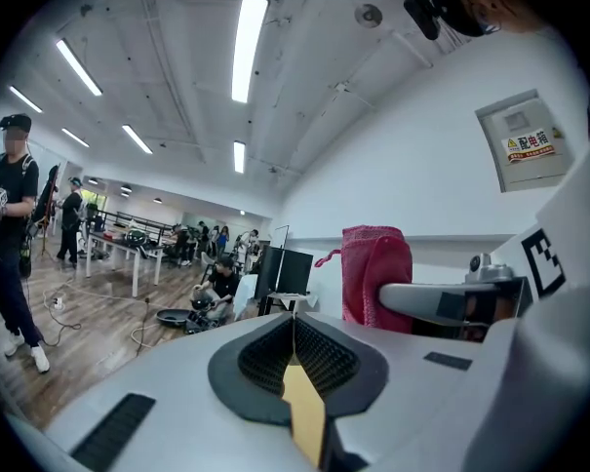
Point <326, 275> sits 72.6 in from the camera.
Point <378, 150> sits 49.2 in from the camera.
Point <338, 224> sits 65.5 in from the camera.
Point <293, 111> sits 77.4 in from the camera.
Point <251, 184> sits 179.4 in from the camera.
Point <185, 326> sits 51.0 in from the camera.
